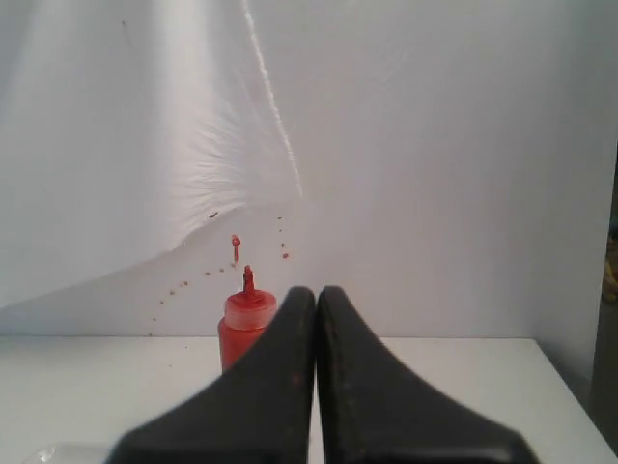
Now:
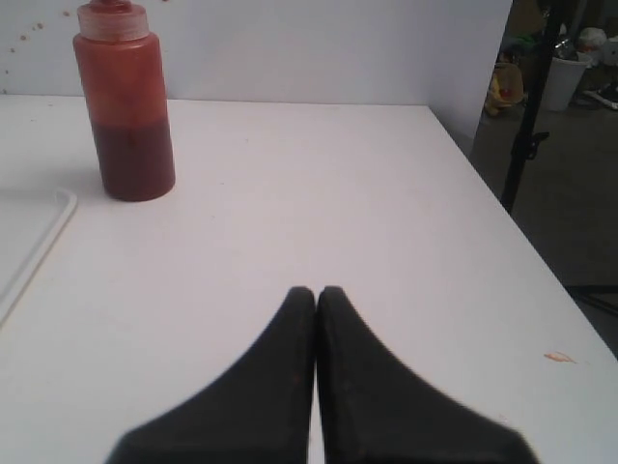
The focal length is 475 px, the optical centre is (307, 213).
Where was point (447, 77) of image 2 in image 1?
[551, 312]
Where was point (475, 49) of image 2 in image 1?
[575, 287]
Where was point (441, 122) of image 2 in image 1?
[552, 355]
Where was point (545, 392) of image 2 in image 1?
out of view
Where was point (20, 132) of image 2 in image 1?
[162, 380]
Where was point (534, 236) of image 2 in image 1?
out of view
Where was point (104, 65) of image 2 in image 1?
[241, 348]
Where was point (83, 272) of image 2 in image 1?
out of view
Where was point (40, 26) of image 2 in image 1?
[185, 283]
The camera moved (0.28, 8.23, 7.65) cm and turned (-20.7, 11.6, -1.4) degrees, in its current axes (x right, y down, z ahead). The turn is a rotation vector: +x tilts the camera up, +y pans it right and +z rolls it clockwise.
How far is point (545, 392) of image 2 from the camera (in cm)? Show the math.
In image 1: out of view, so can't triangulate
Depth by eye ≈ 31.7 cm
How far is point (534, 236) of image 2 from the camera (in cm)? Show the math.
In image 1: out of view, so can't triangulate
Depth by eye ≈ 182.8 cm
